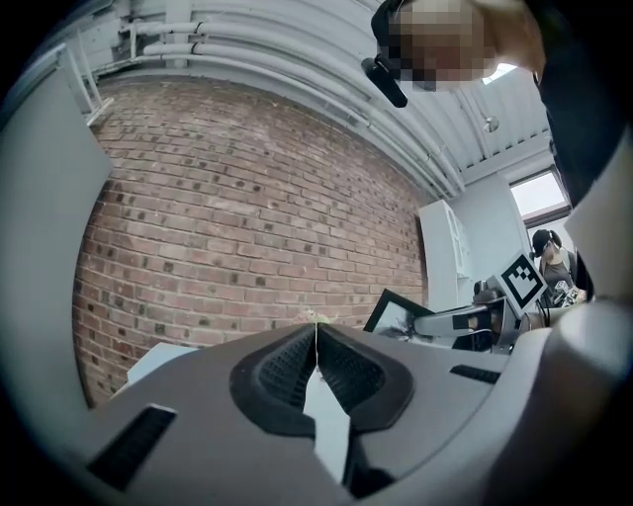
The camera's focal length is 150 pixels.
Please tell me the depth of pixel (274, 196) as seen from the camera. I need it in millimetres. 698 millimetres from the camera.
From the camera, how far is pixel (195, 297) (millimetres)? That's 457 millimetres.
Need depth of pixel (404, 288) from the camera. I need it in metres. The depth is 1.060 metres.
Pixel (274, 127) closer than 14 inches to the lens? No
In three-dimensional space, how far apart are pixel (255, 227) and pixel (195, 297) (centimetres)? ~37.6 centimetres
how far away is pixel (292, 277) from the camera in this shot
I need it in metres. It's 0.661 metres away.
